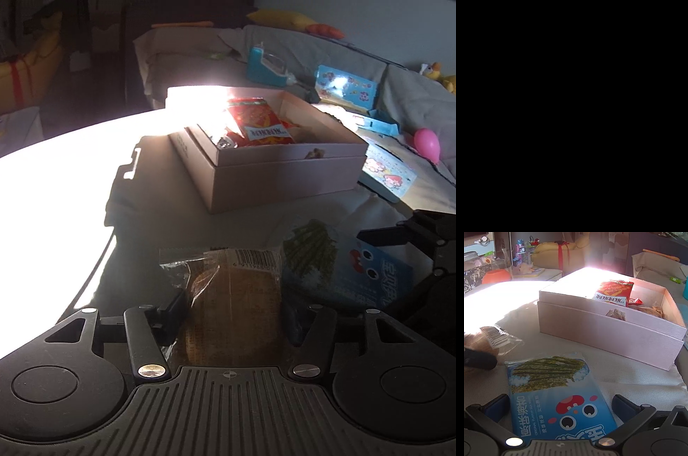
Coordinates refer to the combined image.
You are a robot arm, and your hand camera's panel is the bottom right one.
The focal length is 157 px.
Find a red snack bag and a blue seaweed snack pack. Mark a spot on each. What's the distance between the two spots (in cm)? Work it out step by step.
Red snack bag: pixel (615, 292), depth ≈ 23.0 cm
Blue seaweed snack pack: pixel (557, 393), depth ≈ 14.6 cm
Gap in the image plane ≈ 17.0 cm
Depth gap = 23.0 - 14.6 = 8.4 cm
Straight-line distance = √(gap in the image plane² + depth gap²) = √(17.0² + 8.4²) = 19.0 cm
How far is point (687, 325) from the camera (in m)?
0.449
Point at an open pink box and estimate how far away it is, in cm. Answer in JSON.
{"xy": [610, 331], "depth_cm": 18.6}
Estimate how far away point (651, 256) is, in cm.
115.4
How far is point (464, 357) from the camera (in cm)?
12.9
